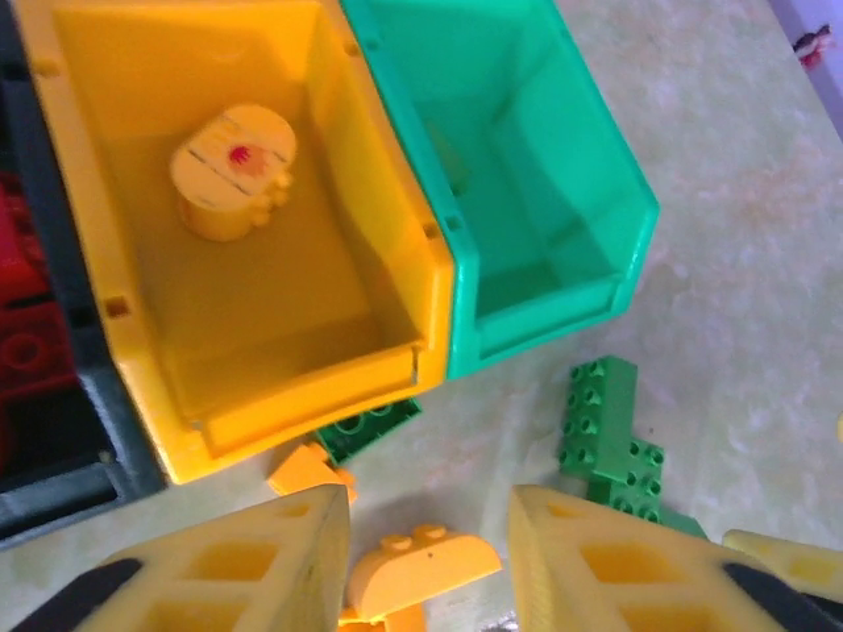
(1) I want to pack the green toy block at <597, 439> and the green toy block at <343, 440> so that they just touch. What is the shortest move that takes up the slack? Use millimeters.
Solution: 86
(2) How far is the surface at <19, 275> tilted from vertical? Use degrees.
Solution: 1
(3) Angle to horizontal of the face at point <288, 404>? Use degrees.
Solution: 47
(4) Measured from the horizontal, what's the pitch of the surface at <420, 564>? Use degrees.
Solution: 1
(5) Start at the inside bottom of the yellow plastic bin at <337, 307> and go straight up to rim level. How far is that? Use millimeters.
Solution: 76
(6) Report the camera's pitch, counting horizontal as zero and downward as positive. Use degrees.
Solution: 64
